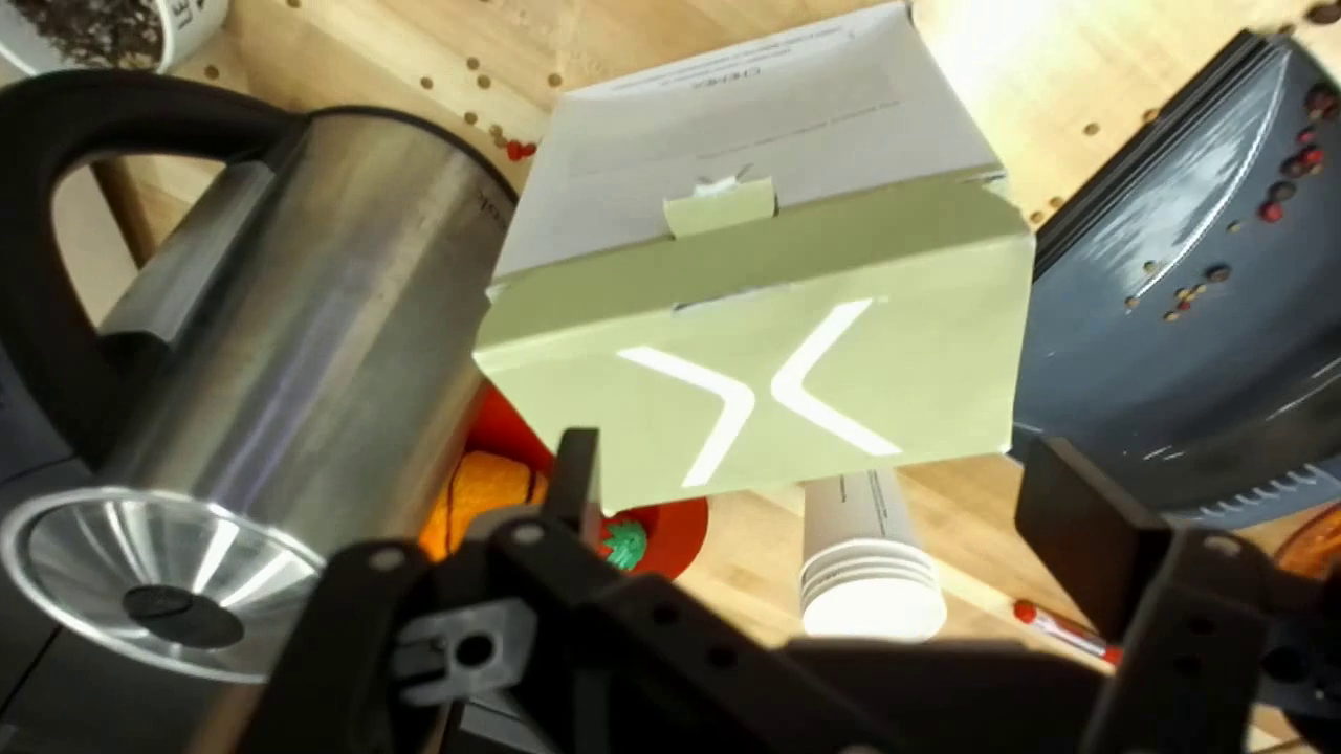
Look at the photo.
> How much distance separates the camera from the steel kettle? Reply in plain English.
It's 25.8 cm away.
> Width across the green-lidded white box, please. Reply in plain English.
15.6 cm, roughly.
